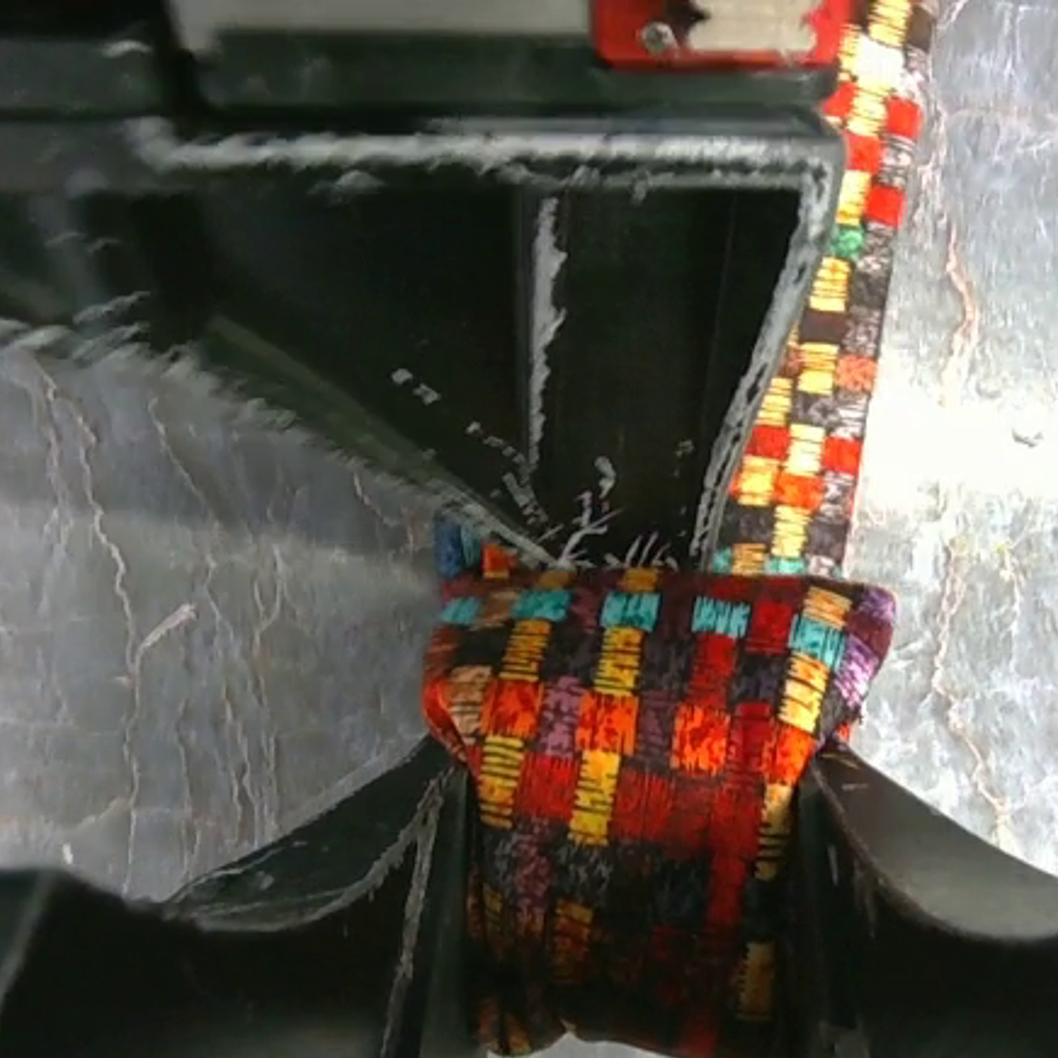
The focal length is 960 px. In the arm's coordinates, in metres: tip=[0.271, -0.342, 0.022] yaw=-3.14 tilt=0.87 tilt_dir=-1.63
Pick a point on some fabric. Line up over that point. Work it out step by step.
Fabric: at (639, 717)
Spot straight below the gripper: (639, 705)
Error right in the picture ≈ -0.002 m
Error up in the picture ≈ 0.004 m
Picture right, in the arm's axes = (cos(yaw), sin(yaw)) = (cos(-3.14), sin(-3.14)) = (-1.000, -0.002)
Picture up, in the arm's axes = (-sin(yaw), cos(yaw)) = (0.002, -1.000)
Move = error right * picture right + error up * picture up = -0.002 * (-1.000, -0.002) + 0.004 * (0.002, -1.000) = (0.002, -0.004) m
Target = tip + move = (0.271, -0.342) + (0.002, -0.004) = (0.273, -0.346) m
Length of the move = sqrt(0.002^2 + (-0.004)^2) = 0.004 m
Lined up before the move (within 0.02 m)? 0.004 < 0.02, so yes
